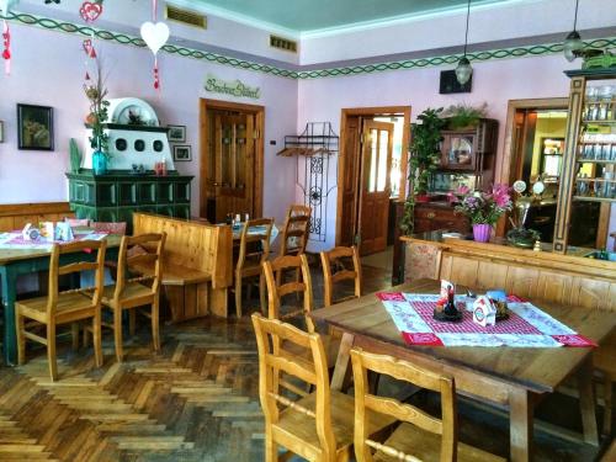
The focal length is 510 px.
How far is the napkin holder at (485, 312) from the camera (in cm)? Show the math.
Endpoints: (484, 294), (484, 326)
True size ≈ 14.7 cm
Size in pixels = 326 - 294 = 32 px
Depth = focal length · true size / size in pixels = 510 · 14.7 / 32 = 234.3 cm
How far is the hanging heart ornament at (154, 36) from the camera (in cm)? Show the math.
Endpoints: (155, 22), (155, 54)
True size ≈ 25.8 cm
Size in pixels = 54 - 22 = 32 px
Depth = focal length · true size / size in pixels = 510 · 25.8 / 32 = 411.2 cm
